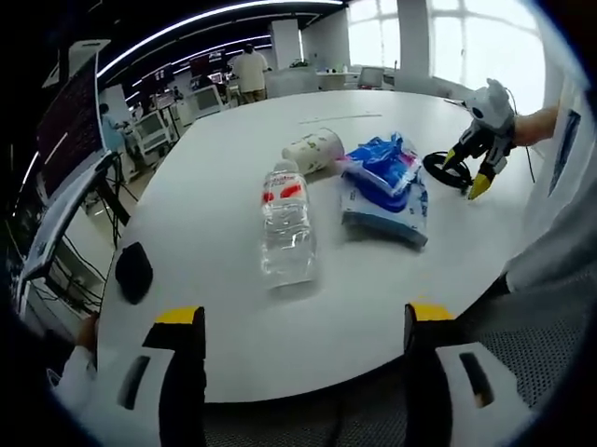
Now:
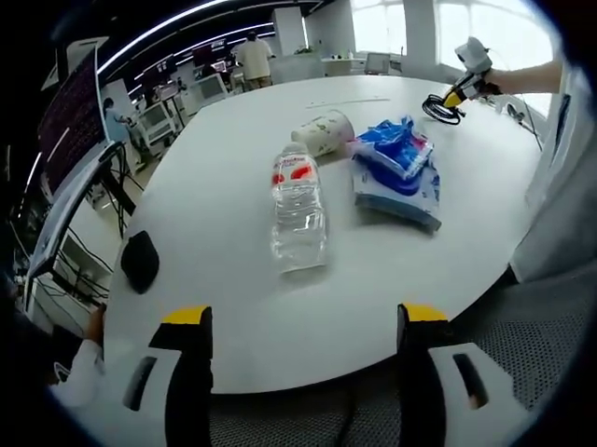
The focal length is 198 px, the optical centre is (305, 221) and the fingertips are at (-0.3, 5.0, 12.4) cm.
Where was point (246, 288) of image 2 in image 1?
[237, 301]
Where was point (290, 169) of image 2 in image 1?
[280, 187]
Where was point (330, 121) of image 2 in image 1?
[320, 139]
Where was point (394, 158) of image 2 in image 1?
[382, 176]
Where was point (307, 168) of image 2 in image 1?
[296, 186]
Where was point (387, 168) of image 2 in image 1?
[375, 186]
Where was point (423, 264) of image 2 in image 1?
[409, 279]
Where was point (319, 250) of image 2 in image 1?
[307, 266]
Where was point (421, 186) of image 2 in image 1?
[408, 203]
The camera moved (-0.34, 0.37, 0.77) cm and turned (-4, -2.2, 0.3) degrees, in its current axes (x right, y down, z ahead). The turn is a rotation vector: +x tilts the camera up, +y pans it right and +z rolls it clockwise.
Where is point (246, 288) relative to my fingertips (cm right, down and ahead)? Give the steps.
Match in image 1: (237, 301)
Lens distortion: small
Without the rotation = (237, 301) rotated by (4, 2.2, -0.3) degrees = (247, 285)
Disparity in y = 285 - 288 = -3 px, too small to triangulate
Depth ~ 17.8 cm
Right of the camera ~ -5.7 cm
Down from the camera ~ 6.5 cm
From the fingertips = (right, down, depth) - fingertips = (-5.7, 6.5, 17.8) - (-0.3, 5.0, 12.4) = (-5.4, 1.5, 5.4) cm
Would the fingertips close on that exact spot? no
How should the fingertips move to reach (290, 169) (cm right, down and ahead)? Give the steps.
Match in image 1: (280, 187)
Lens distortion: small
Without the rotation = (280, 187) rotated by (4, 2.2, -0.3) degrees = (287, 173)
Disparity in y = 173 - 169 = 4 px, too small to triangulate
Depth ~ 19.9 cm
Right of the camera ~ -1.5 cm
Down from the camera ~ -5.4 cm
From the fingertips = (right, down, depth) - fingertips = (-1.5, -5.4, 19.9) - (-0.3, 5.0, 12.4) = (-1.2, -10.4, 7.5) cm
Would the fingertips close on that exact spot? no
